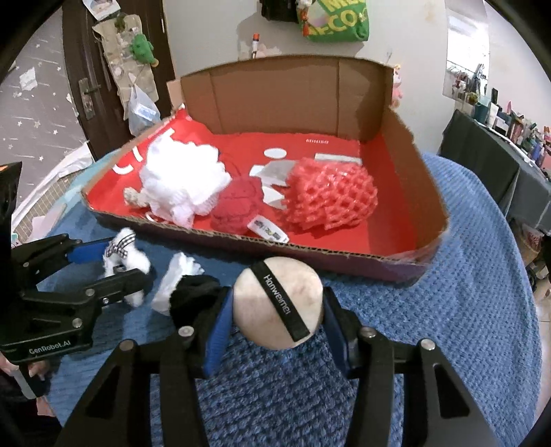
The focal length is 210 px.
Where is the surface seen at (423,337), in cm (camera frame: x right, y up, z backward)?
(10.3, -6.9, -10.9)

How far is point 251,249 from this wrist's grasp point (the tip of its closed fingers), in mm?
36

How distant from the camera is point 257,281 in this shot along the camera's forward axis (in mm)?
118

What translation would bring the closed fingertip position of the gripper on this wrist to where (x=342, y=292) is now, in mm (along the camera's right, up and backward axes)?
(46, -2, -13)

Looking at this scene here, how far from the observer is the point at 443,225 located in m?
0.086

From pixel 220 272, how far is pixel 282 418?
0.117 metres

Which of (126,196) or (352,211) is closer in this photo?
(352,211)

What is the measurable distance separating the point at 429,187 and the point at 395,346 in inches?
3.96

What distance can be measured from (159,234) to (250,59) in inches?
11.42

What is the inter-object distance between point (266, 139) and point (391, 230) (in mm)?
248

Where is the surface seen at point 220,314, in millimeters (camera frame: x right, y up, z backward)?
(-25, -35, -90)

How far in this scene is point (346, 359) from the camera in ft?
0.215

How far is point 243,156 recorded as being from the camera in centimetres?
27.9

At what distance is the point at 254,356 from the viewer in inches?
4.68

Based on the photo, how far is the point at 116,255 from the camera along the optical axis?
13.6cm

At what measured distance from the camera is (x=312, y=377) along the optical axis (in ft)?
0.349

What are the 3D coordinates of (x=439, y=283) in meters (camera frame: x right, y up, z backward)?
(0.136, -0.037, -0.134)

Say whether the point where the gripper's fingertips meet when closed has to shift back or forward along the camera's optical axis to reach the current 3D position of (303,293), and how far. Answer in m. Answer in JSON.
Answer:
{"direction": "back", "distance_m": 0.019}

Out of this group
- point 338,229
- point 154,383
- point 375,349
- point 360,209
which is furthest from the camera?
point 338,229

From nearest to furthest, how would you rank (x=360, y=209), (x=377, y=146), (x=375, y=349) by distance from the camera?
(x=375, y=349)
(x=360, y=209)
(x=377, y=146)

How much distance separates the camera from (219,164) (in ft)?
0.635

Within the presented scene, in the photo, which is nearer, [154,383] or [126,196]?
[154,383]

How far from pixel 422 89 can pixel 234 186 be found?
4.039 ft

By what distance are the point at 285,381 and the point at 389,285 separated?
0.330 ft

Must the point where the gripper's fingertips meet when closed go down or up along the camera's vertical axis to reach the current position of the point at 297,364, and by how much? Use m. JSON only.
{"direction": "down", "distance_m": 0.041}

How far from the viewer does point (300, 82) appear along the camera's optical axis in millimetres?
253
